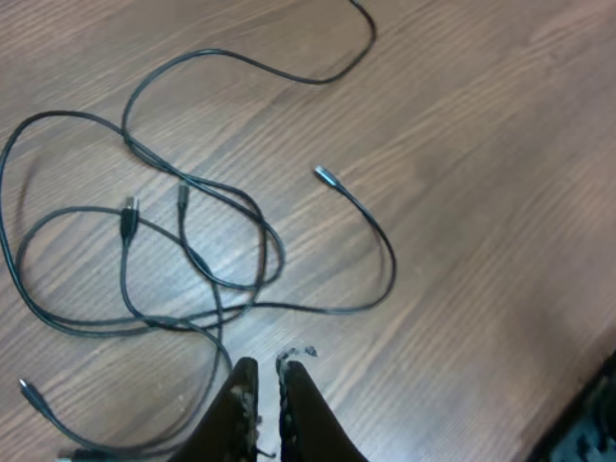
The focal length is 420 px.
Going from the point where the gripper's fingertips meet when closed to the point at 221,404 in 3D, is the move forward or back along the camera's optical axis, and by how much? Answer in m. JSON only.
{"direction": "back", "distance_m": 0.025}

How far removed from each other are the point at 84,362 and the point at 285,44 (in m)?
0.416

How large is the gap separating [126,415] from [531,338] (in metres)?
0.451

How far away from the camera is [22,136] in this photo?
397 mm

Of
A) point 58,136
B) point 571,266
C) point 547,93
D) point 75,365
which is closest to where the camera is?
point 75,365

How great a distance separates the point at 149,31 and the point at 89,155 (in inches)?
6.49

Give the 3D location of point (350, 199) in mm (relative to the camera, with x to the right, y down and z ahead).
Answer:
(48, -36, 480)

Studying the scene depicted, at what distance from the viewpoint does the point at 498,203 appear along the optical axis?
0.537 m

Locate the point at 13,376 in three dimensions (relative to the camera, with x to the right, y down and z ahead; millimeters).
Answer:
(-262, 130, 349)

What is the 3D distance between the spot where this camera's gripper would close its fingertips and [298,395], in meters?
0.022

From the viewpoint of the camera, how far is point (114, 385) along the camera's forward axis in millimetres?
371

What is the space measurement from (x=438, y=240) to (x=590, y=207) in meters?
0.238

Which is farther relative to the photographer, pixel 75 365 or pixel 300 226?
pixel 300 226

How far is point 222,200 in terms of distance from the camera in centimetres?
43.9

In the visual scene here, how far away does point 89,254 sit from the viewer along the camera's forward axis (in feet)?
1.280

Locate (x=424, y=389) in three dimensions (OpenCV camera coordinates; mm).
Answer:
(123, 169, 454)

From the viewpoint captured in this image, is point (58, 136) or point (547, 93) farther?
point (547, 93)

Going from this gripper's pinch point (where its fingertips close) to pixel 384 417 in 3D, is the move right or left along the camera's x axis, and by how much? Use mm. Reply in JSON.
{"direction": "right", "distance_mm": 86}

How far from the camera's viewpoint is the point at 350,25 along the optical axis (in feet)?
1.771

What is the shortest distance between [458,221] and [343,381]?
235 mm

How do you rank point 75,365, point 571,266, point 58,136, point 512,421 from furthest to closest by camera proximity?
1. point 571,266
2. point 512,421
3. point 58,136
4. point 75,365

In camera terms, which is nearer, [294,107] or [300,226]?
[300,226]

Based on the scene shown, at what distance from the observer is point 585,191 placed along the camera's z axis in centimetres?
58.1

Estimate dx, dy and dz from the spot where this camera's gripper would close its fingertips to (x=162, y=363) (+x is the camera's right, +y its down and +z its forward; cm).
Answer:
(-13.1, 9.3, 29.2)

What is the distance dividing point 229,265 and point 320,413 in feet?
1.206

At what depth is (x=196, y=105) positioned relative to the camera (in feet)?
1.497

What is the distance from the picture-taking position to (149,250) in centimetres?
40.7
